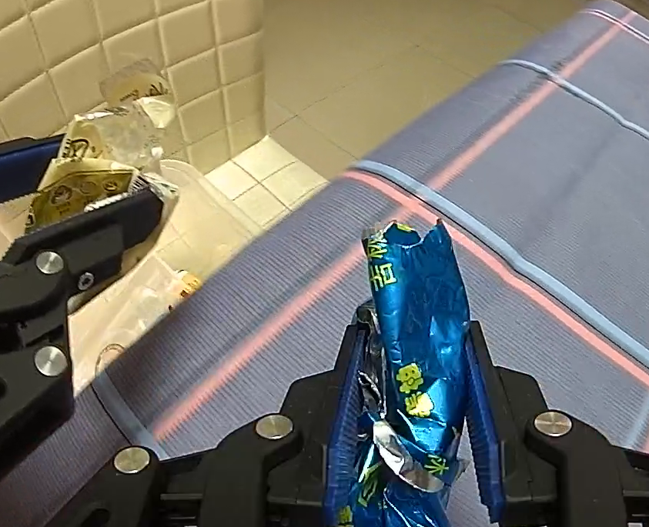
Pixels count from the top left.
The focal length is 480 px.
**Question:** Is the crumpled blue foil bag located at [413, 388] further away from the camera than point [224, 355]?
**Answer:** no

**Question:** Estimate how far from the lens the purple plaid tablecloth located at [605, 194] is. Measure in cm. Number only.
**Answer:** 23.8

**Question:** In three-dimensional space, how far apart are point [47, 252] and the gold wrapper located at [88, 178]? Measure in cm. Number only.
**Answer:** 3.5

